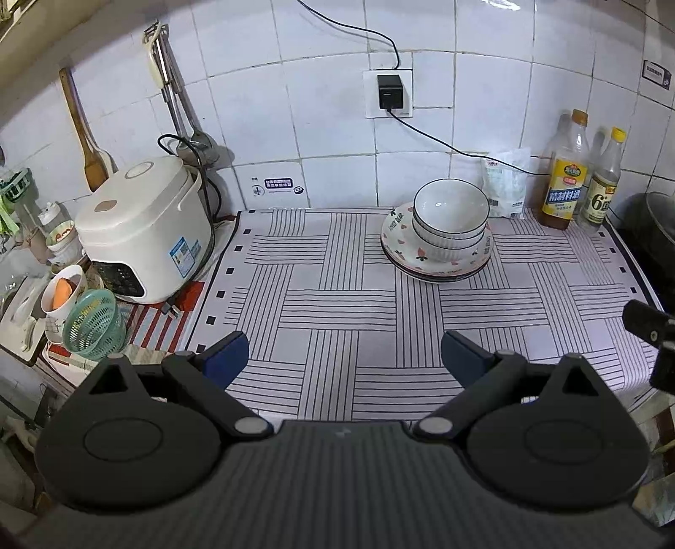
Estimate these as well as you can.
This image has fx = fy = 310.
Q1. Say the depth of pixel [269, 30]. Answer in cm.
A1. 42.1 cm

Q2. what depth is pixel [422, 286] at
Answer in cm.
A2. 51.1 cm

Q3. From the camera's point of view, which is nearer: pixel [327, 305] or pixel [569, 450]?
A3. pixel [569, 450]

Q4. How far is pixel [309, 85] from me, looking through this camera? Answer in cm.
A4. 49.9 cm

